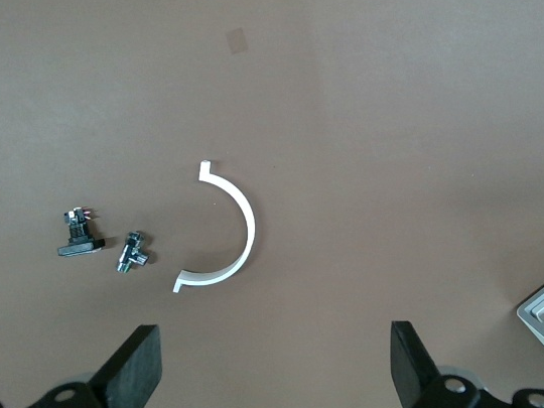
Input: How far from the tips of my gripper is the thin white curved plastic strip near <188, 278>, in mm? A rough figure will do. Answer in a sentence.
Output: Distance from the claw tips to the thin white curved plastic strip near <188, 278> is estimated at 430 mm.
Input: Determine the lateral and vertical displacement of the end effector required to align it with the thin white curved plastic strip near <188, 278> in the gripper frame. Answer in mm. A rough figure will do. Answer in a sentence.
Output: In the gripper's frame, pointing the fingers straight at the thin white curved plastic strip near <188, 278> calls for a shift of 153 mm to the left and 107 mm down.
